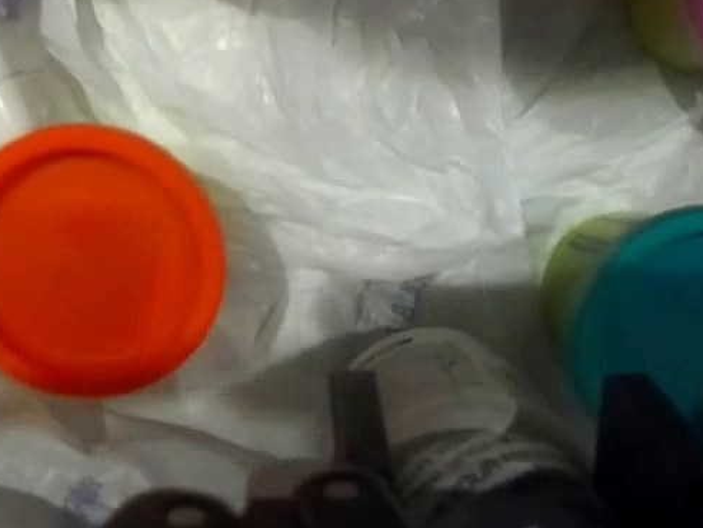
Prompt: the depth at point [333, 118]?
[a] 9in [b] 6in
Response: a

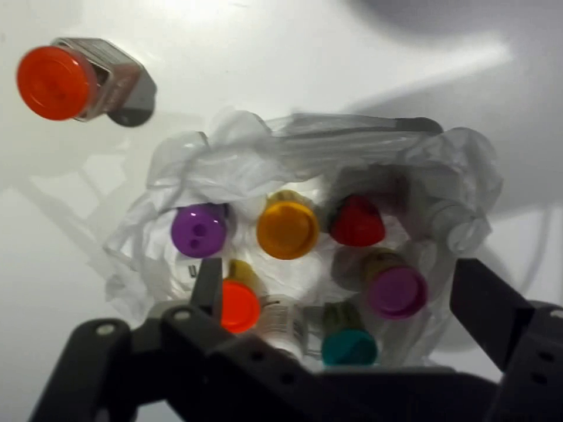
Prompt: the depth at point [157, 285]?
[a] 15in [b] 30in
Response: a

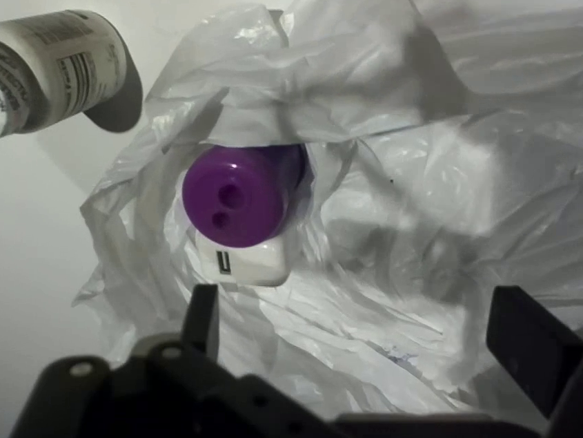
Prompt: the depth at point [361, 376]?
[a] 12in [b] 7in [c] 33in [d] 20in
Response: a

